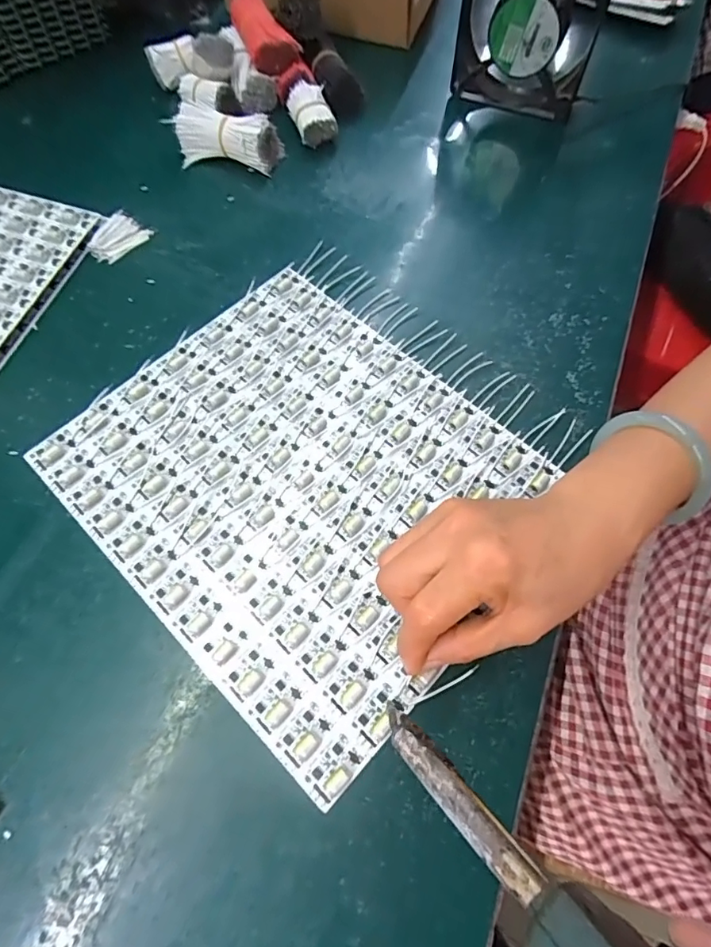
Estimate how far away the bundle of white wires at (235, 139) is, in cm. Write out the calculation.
Endpoints: (175, 134), (282, 145)
Physical size ≈ 10.0 cm
Size in the image = √((282 - 175)² + (145 - 134)²) = 108 px
Focal length ≈ 490 px
Depth = focal length · physical size / size in the image = 490 · 10.0 / 108 = 45.4 cm
